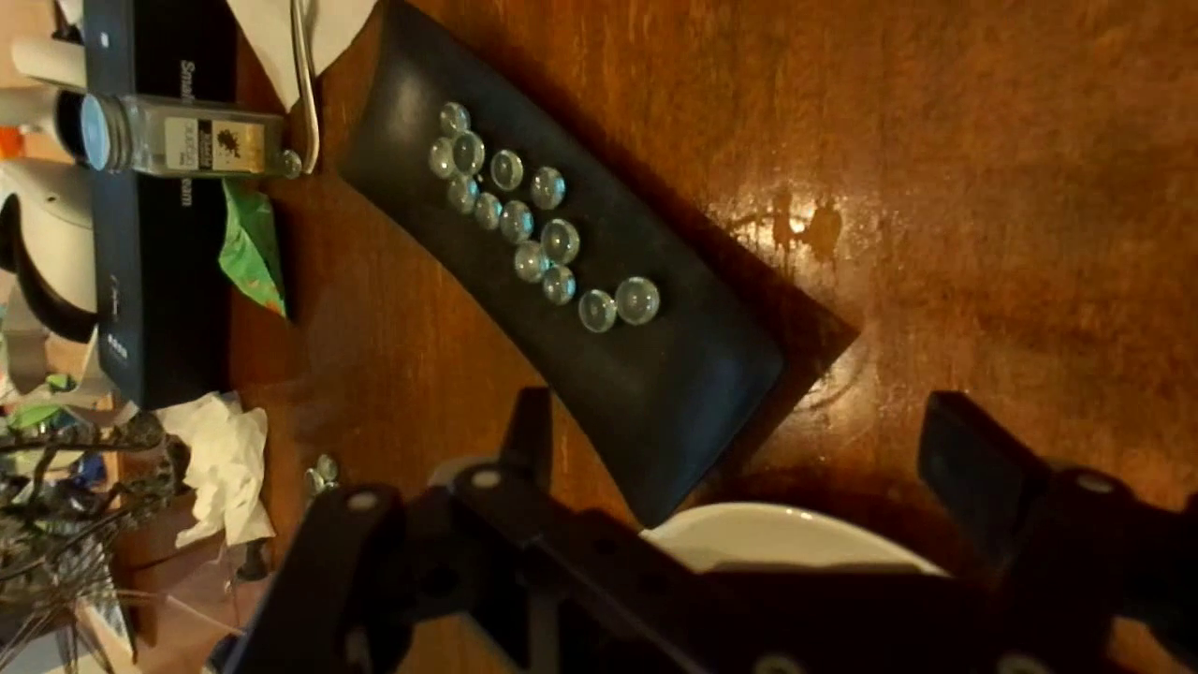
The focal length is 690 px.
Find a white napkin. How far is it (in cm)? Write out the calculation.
Location: (222, 432)
Opposite edges: (209, 394), (230, 544)
Size in pixels = √((230 − 209)² + (544 − 394)²) = 151 px
Actual size ≈ 12.7 cm
Depth = focal length × actual size ÷ size in pixels = 690 × 12.7 ÷ 151 = 58.0 cm
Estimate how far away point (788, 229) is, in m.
0.26
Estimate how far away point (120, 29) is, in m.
0.45
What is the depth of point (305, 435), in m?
0.52
